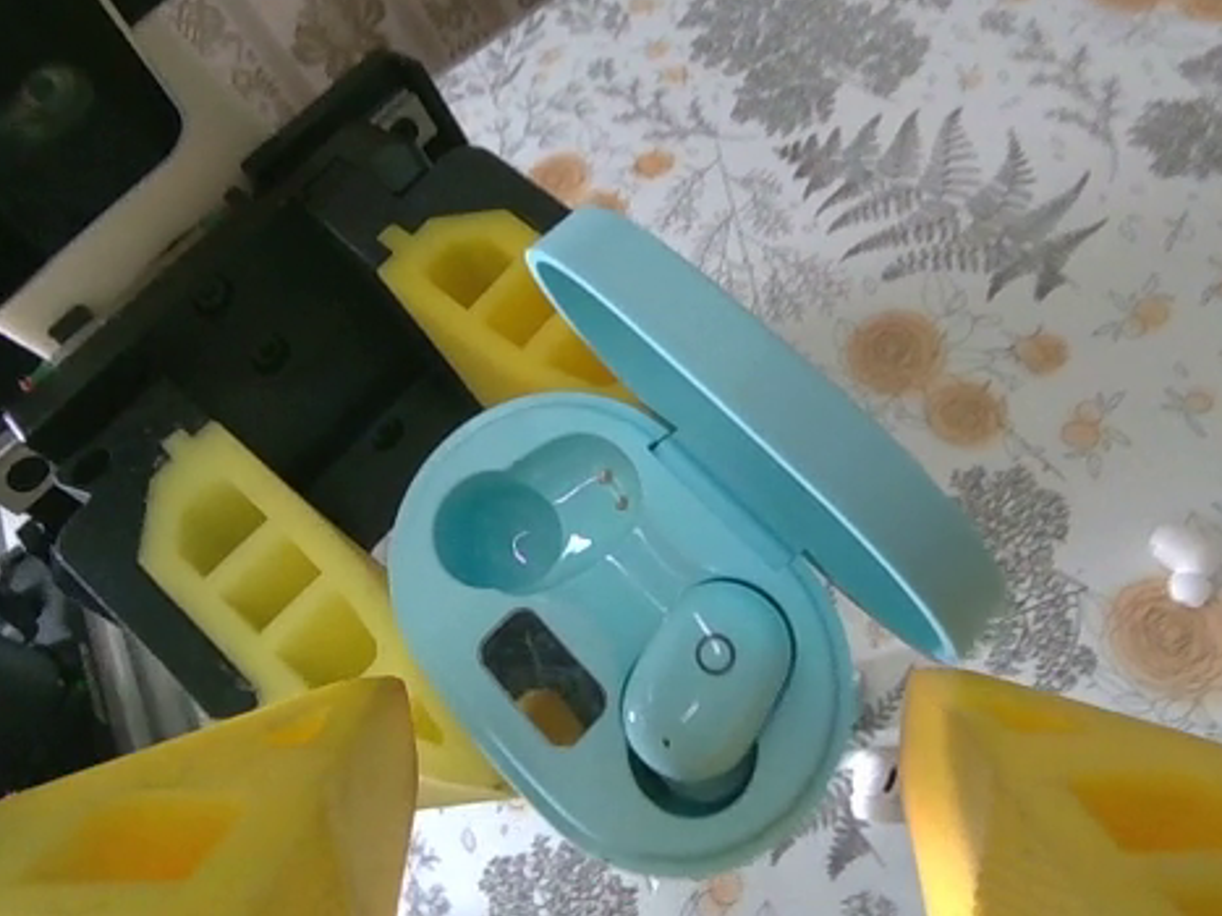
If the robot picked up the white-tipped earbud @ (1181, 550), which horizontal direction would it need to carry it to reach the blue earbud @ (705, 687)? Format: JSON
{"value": "left"}
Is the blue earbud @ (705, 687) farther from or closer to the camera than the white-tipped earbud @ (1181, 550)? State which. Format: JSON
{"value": "closer"}
